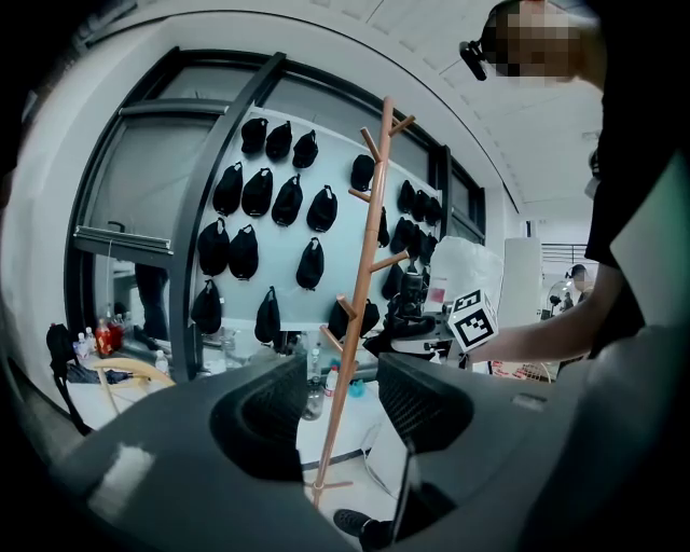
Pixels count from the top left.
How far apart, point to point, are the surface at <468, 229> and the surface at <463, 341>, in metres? About 1.844 m.
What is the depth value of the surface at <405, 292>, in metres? Looks like 0.292 m.
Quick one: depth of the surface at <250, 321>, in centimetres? About 76.6 cm.
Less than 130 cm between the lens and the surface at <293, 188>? yes
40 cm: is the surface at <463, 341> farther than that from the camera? no
